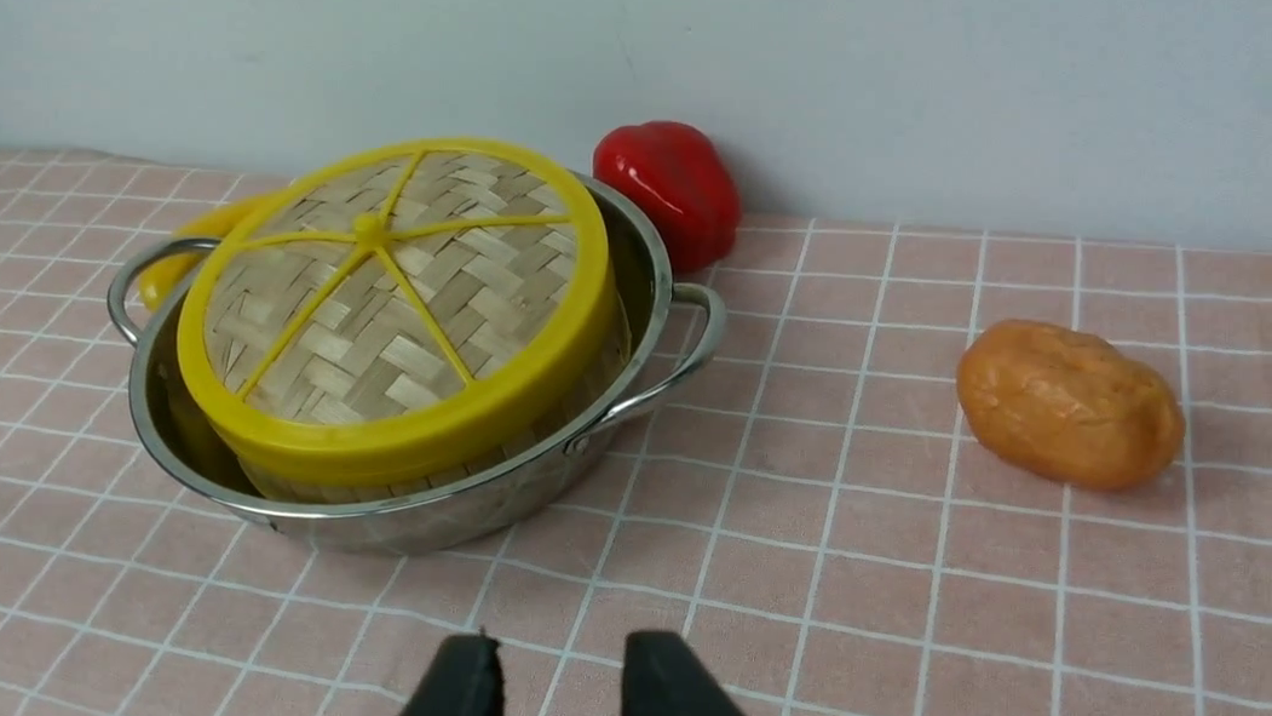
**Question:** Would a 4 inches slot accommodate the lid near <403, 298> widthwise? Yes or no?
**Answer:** No.

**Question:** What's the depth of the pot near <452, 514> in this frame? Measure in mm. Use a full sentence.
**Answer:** In camera coordinates, the pot near <452, 514> has a depth of 483 millimeters.

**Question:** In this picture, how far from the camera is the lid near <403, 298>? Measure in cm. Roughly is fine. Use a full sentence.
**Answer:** From the lens, the lid near <403, 298> is about 51 centimeters away.

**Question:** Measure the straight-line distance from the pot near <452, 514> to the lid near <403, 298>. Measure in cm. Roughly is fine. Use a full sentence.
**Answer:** The actual distance between the pot near <452, 514> and the lid near <403, 298> is close to 11 centimeters.

